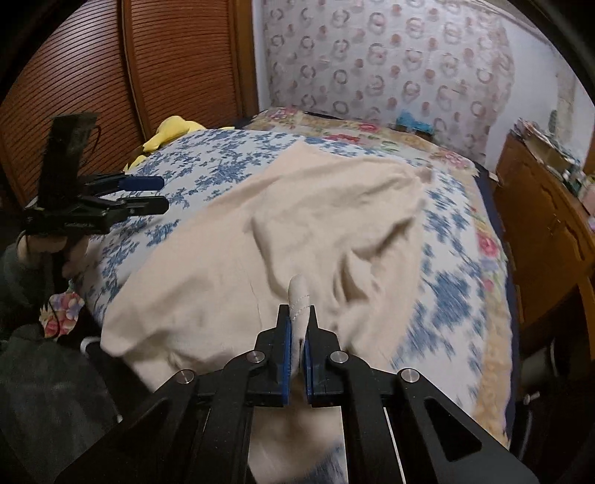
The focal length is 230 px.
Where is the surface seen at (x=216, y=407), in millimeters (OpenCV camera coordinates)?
(-23, 44, 52)

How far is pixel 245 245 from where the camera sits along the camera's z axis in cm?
20.6

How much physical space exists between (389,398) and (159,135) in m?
0.883

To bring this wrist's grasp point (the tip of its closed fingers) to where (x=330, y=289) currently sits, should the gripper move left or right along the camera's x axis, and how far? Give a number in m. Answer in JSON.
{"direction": "right", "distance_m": 0.024}

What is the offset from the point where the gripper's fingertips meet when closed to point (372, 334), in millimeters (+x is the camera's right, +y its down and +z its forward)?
(54, 23, 25)

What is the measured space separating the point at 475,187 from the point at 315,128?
916mm

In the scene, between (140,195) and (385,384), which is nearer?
(385,384)

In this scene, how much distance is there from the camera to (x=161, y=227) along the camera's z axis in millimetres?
243

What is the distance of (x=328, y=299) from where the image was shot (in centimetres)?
16.2

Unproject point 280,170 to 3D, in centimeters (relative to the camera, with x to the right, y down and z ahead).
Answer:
(-2.0, -10.6, 28.3)

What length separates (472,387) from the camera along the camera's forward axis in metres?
0.122

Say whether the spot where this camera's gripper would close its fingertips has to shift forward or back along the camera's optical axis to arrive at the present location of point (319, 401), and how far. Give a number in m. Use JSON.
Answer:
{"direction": "back", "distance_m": 0.064}

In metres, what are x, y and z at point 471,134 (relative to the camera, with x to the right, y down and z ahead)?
(1.430, -0.972, 1.282)

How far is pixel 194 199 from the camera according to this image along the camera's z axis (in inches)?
10.75

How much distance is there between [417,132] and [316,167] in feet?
5.524

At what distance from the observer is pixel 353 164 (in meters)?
0.273

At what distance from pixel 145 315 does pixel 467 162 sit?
4.920 ft

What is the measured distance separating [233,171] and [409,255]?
26.3 centimetres

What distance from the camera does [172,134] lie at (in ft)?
2.114

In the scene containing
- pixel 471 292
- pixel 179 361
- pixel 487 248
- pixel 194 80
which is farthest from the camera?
pixel 194 80

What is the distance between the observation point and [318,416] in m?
0.113

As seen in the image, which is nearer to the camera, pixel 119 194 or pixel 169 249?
pixel 169 249

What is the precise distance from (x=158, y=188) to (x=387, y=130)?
4.408 ft

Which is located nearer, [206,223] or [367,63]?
[206,223]

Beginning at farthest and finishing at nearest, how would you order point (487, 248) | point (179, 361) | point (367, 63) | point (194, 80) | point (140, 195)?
point (367, 63) > point (194, 80) > point (487, 248) > point (140, 195) > point (179, 361)

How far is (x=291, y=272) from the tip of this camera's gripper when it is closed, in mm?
52

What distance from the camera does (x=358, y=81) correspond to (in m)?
1.499
